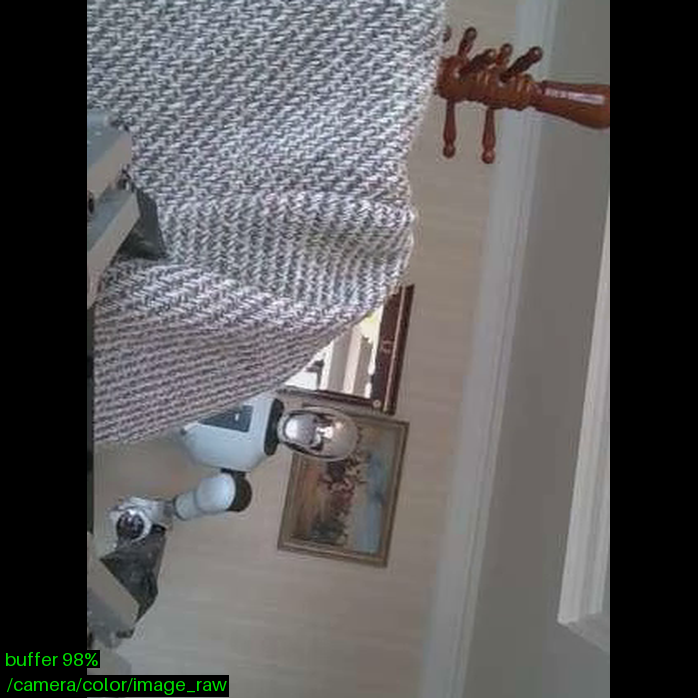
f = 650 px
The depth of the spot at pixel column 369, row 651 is 3.50 metres.
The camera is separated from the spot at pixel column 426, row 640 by 3.55 metres.
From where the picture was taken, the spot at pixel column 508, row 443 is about 3.54 metres away.
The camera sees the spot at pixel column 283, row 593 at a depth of 3.48 metres.
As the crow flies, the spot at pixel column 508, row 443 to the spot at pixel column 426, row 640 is 1.17 metres.
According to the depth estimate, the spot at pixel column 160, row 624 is 3.37 metres from the camera.
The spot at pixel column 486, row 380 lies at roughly 3.81 metres from the camera.
